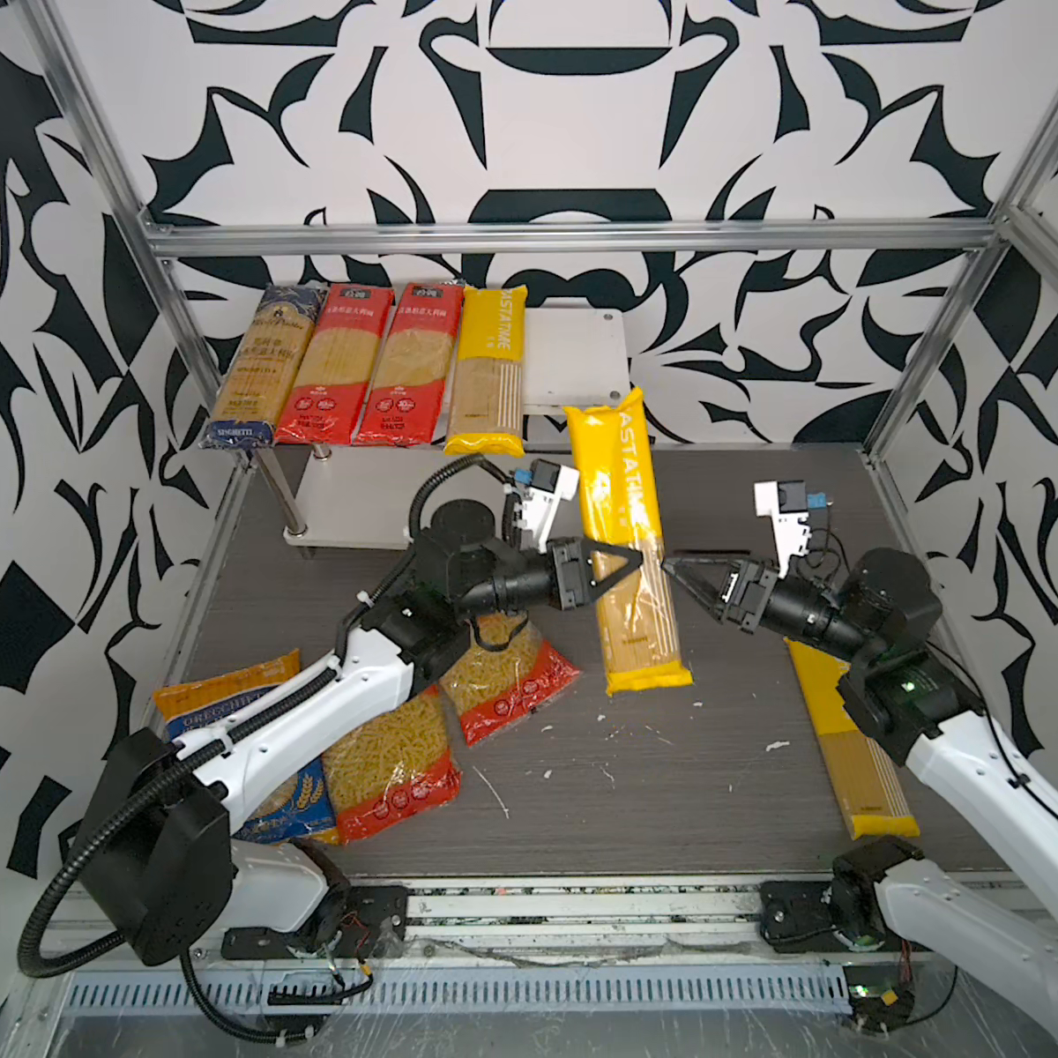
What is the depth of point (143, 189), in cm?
91.6
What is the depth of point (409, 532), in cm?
57.3
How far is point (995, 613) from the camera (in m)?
0.977
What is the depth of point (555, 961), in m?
0.731
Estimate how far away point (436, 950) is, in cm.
73.9
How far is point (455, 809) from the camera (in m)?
0.831
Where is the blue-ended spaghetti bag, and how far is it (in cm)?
(259, 375), 80.1 cm
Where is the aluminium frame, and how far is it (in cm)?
(174, 238), 94.6 cm
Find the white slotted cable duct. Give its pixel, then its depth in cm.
(775, 987), 72.0 cm
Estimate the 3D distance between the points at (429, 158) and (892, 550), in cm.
74.8
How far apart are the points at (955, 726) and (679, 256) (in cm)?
75.1
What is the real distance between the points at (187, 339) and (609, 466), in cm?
78.1
